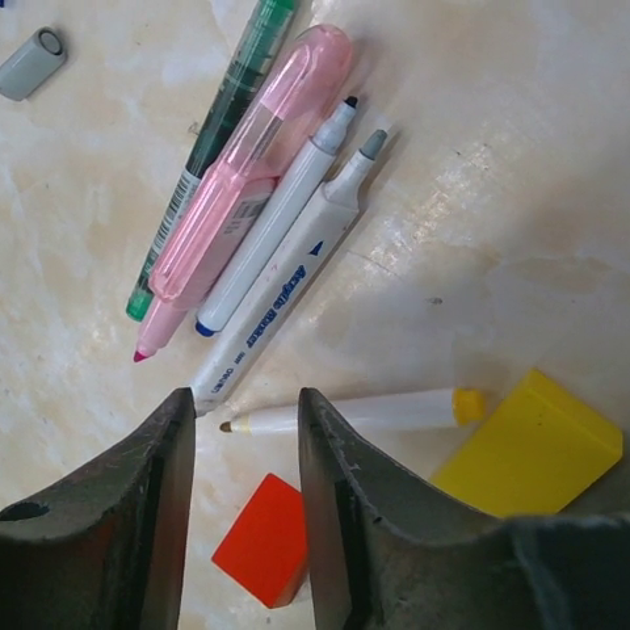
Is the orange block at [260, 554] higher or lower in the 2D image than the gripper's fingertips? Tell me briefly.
In the 2D image, the orange block at [260, 554] appears lower than the gripper's fingertips.
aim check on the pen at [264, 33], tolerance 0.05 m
No
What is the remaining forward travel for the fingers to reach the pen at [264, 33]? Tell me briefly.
About 0.068 m along the axis.
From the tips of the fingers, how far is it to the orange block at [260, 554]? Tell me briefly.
My estimate: 0.066 m.
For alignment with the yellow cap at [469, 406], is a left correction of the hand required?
No
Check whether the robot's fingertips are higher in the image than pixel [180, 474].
Yes.
